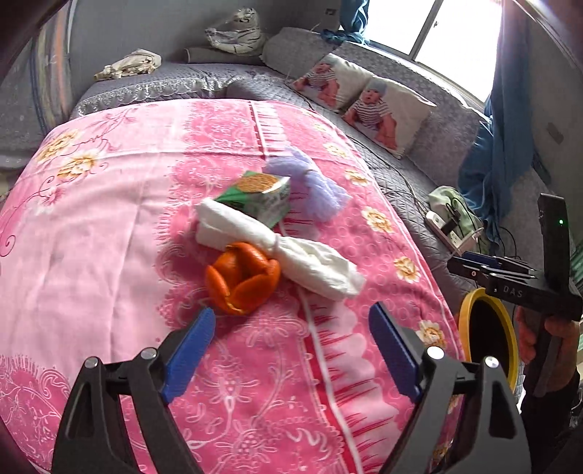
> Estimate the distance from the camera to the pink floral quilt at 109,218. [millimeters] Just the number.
187
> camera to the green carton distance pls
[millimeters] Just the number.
214
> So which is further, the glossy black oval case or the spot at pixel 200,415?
no glossy black oval case visible
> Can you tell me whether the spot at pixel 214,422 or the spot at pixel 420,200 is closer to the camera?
spot at pixel 214,422
